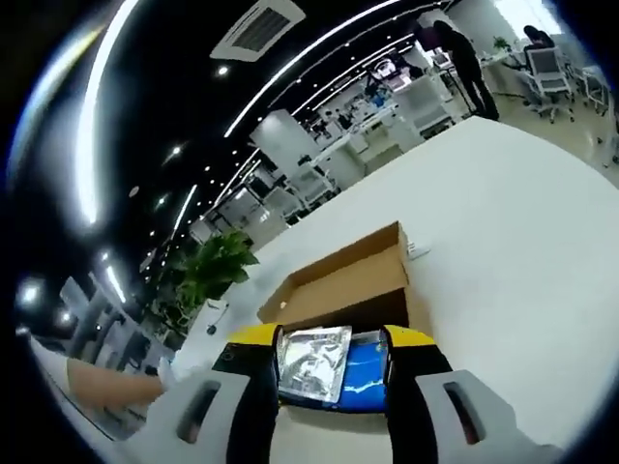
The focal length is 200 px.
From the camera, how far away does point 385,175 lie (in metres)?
0.79

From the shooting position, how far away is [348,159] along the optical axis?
307.5cm

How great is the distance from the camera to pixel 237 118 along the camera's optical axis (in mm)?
3555

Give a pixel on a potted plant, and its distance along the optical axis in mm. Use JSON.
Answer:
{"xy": [219, 266], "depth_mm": 657}

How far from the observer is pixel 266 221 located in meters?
4.88

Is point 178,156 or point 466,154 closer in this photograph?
point 466,154

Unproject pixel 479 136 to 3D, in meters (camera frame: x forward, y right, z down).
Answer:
(0.476, 0.513, -0.332)

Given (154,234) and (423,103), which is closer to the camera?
(423,103)

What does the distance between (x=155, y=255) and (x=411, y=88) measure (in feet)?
19.86

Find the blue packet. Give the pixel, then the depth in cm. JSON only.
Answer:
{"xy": [365, 375], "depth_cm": 20.5}

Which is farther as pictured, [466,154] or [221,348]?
[221,348]

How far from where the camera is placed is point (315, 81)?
406.8cm

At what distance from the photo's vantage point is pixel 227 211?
4903 mm

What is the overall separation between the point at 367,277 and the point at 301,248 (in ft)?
1.73

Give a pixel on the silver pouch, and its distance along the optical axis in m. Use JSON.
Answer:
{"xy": [311, 362], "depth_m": 0.272}

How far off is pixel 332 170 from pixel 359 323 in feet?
9.74

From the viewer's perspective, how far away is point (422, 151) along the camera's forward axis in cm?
70.7

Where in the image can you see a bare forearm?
(103, 383)

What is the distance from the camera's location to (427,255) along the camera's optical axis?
1.168 ft

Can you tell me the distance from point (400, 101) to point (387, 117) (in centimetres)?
82.1

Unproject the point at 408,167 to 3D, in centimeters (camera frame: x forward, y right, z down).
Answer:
(69.1, 31.2, -25.6)

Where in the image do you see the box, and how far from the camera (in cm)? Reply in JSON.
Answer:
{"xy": [344, 279], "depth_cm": 37.7}
